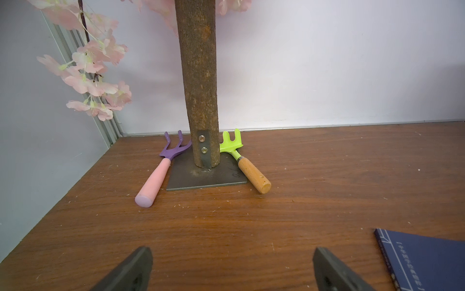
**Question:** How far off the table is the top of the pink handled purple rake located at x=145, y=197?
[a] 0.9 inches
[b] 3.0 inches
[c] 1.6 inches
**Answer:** a

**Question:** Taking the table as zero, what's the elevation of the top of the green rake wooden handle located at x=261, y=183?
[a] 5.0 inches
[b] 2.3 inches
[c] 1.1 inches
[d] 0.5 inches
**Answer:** c

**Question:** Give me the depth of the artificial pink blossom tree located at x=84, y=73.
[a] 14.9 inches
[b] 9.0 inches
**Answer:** b

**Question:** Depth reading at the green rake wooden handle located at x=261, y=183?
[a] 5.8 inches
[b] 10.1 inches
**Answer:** b

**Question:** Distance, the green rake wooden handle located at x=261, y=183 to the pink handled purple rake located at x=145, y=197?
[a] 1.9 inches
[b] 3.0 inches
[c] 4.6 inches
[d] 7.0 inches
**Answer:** d

